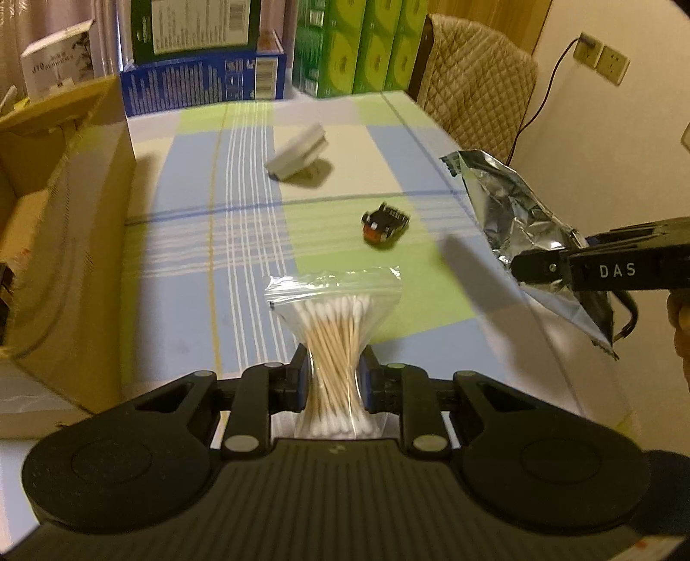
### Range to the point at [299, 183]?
35.6 cm

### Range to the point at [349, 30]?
43.1 cm

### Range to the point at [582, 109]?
58.3 cm

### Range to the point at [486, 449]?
5.4 cm

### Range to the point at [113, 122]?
24.0 cm

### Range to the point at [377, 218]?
30.9 cm

